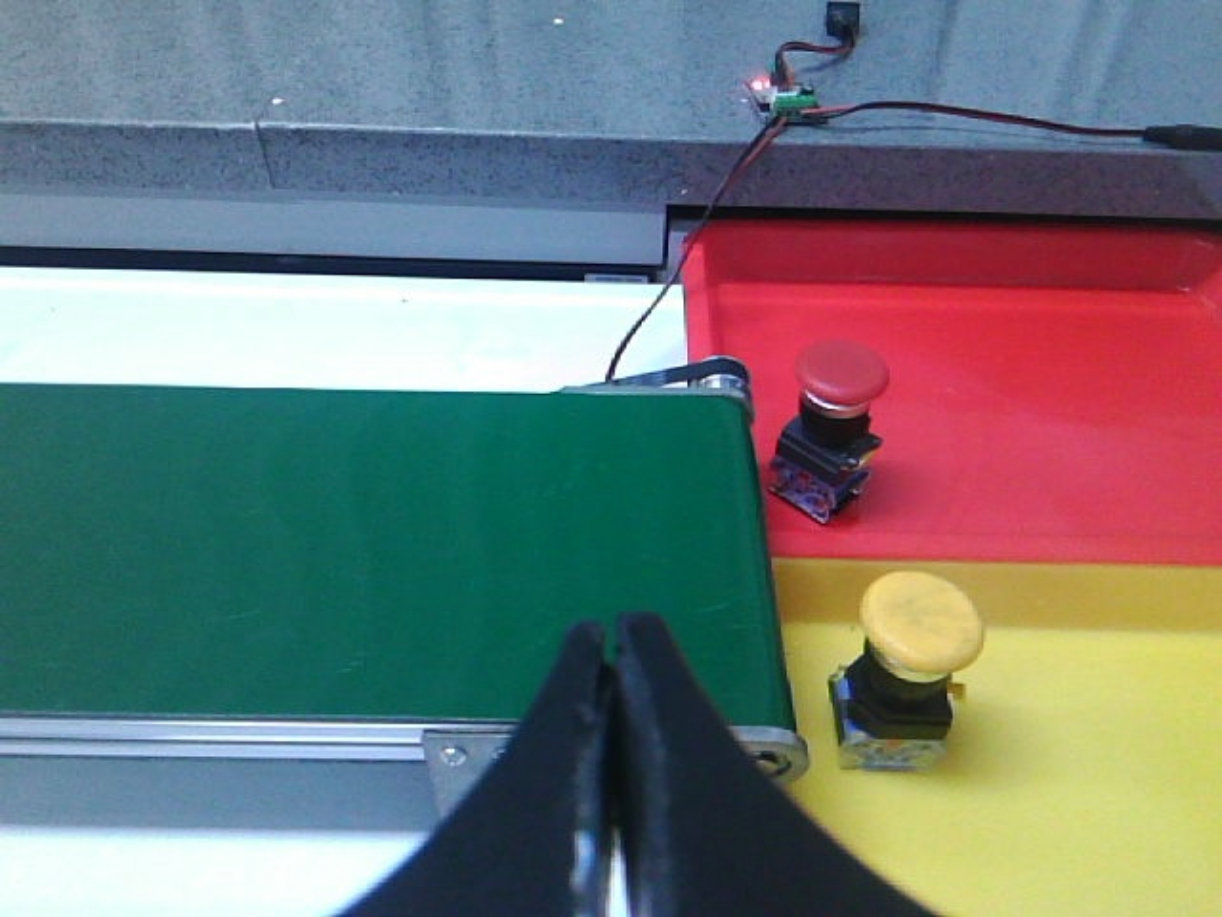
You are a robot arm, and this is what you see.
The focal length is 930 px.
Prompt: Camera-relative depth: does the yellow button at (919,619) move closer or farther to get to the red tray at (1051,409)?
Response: farther

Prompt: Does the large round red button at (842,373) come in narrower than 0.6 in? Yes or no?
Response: no

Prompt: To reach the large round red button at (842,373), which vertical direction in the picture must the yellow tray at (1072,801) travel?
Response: up

